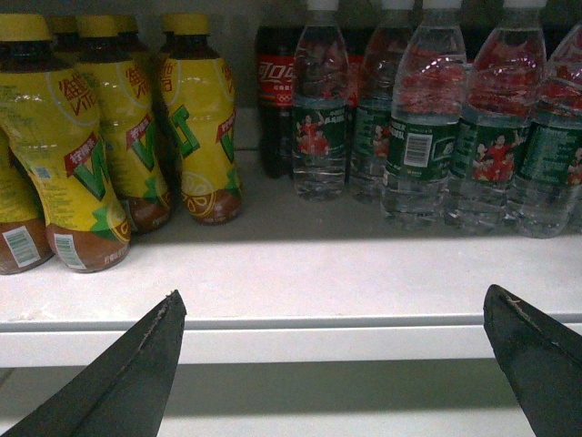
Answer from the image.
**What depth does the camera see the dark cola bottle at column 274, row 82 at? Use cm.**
44.2 cm

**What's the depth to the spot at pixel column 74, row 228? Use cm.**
30.5 cm

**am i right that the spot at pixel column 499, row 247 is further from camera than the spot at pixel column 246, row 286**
yes

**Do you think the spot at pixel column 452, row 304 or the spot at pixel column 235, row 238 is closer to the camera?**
the spot at pixel column 452, row 304

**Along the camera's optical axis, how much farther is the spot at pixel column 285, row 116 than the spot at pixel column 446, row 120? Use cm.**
12.0 cm

